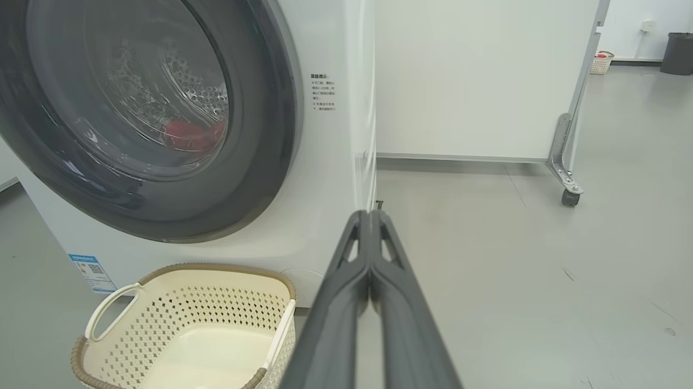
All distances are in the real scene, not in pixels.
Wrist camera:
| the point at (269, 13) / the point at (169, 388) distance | 22 inches |
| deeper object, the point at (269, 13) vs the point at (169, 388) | The point at (169, 388) |
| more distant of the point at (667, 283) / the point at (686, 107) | The point at (686, 107) |
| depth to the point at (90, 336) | 17 inches |
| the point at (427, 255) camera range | 30 inches |
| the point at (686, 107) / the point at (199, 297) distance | 94 inches |
